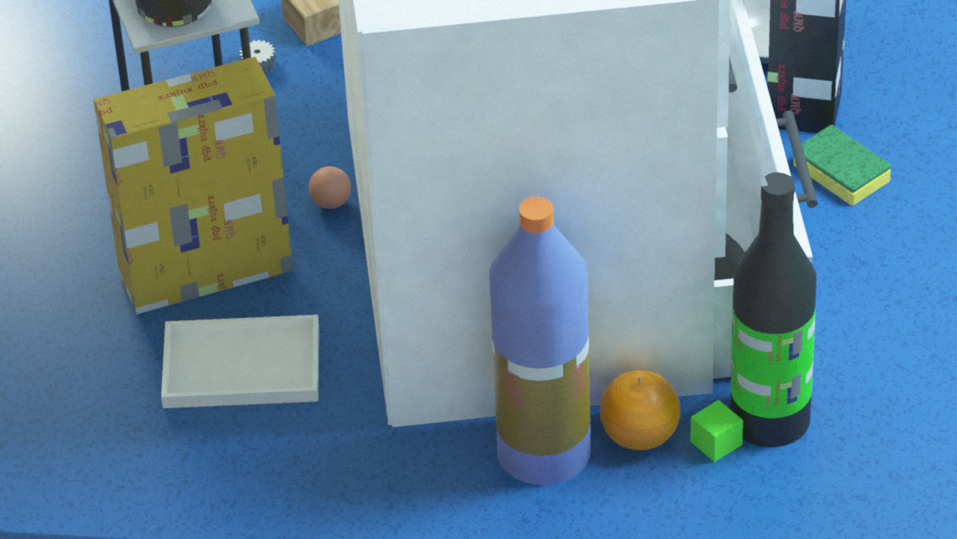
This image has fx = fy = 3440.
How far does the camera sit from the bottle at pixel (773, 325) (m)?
3.13 m.
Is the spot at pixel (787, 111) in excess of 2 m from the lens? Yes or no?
Yes.
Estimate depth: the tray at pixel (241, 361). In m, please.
3.34 m.
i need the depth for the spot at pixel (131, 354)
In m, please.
3.36 m.
